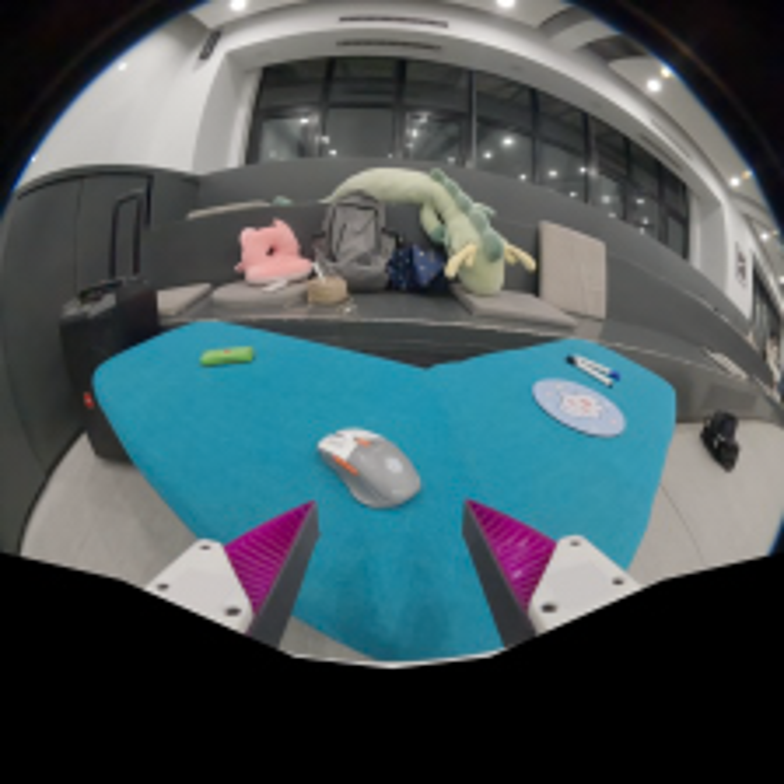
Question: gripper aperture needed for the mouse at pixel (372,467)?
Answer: 0.06 meters

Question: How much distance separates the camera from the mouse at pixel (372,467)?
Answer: 0.29 meters

